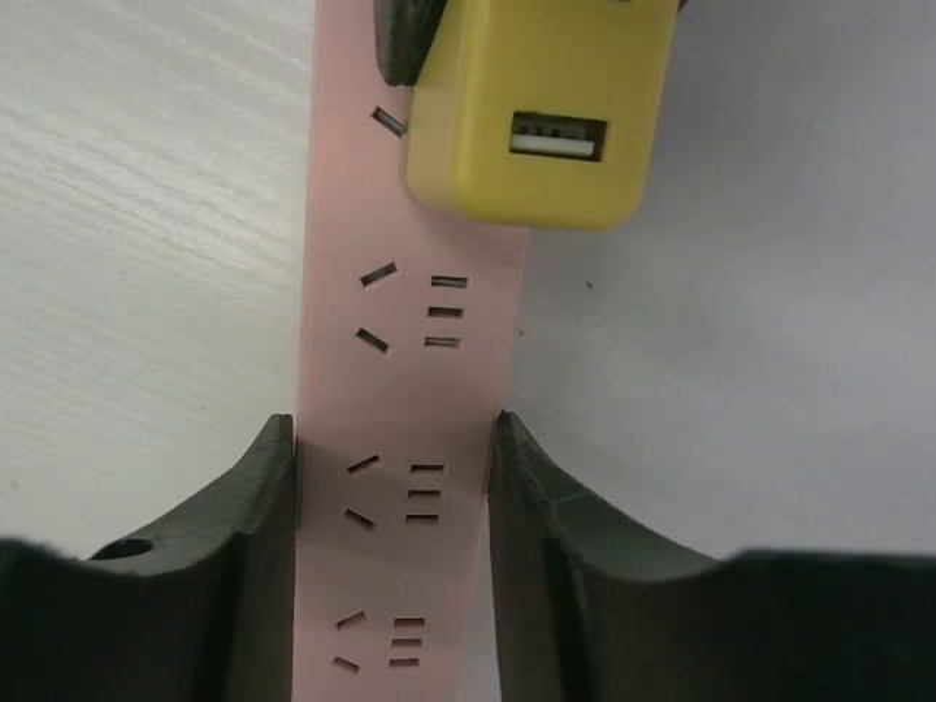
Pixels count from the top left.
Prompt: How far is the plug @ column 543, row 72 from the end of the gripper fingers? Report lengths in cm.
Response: Distance from the claw tips to the plug @ column 543, row 72 is estimated at 9.2 cm.

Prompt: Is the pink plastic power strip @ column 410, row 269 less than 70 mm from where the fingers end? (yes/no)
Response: Yes.

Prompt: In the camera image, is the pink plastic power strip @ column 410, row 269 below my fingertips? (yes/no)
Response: No.

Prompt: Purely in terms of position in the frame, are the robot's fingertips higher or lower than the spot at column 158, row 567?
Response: The robot's fingertips are higher in the frame.

